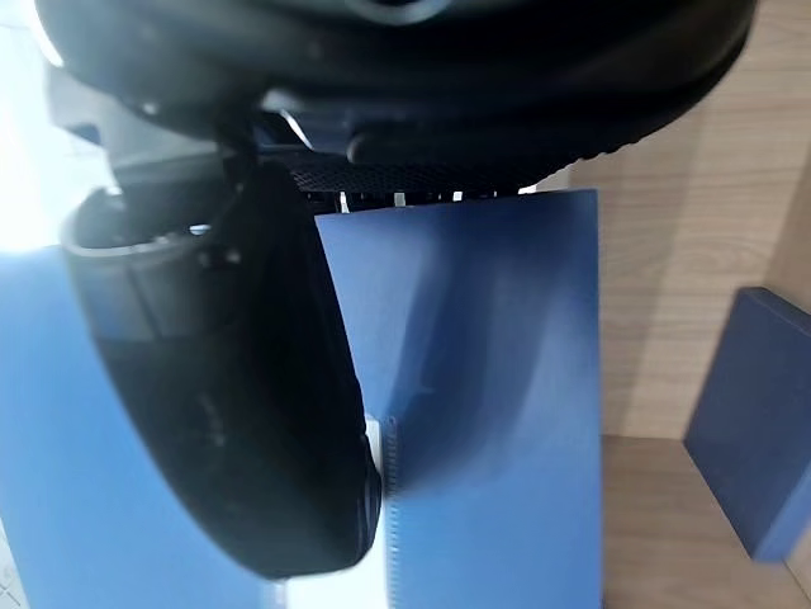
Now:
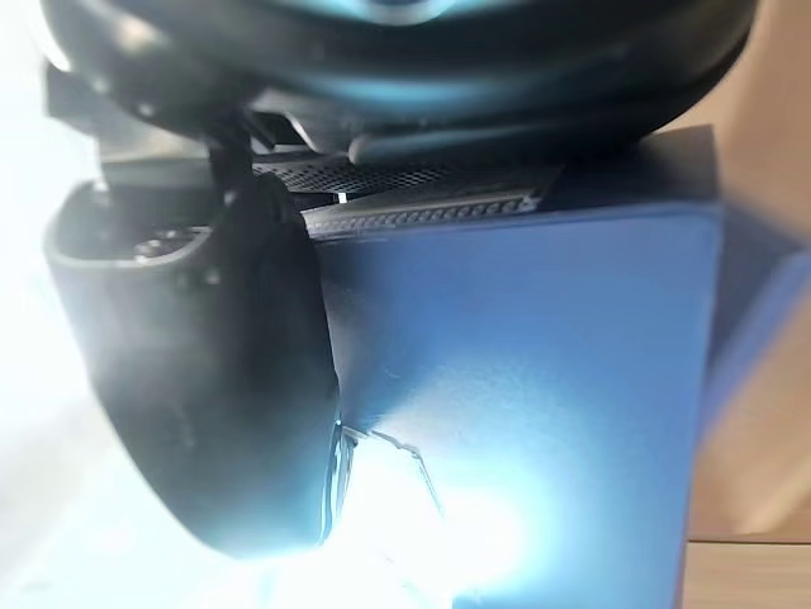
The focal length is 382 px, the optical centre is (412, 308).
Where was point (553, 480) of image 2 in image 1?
out of view
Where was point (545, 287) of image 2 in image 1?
out of view
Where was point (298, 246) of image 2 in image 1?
on the gripper
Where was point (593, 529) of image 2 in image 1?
out of view
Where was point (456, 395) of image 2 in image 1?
out of view
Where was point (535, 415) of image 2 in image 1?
out of view
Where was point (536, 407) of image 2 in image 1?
out of view
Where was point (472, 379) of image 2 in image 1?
out of view
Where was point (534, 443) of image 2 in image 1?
out of view
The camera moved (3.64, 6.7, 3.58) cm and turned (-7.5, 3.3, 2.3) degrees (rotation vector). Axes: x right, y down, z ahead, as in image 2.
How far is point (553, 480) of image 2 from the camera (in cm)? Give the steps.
Match in image 1: out of view, so can't triangulate
Estimated depth ≈ 7.9 cm
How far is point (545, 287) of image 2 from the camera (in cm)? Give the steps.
Match in image 1: out of view, so can't triangulate
Estimated depth ≈ 6.0 cm
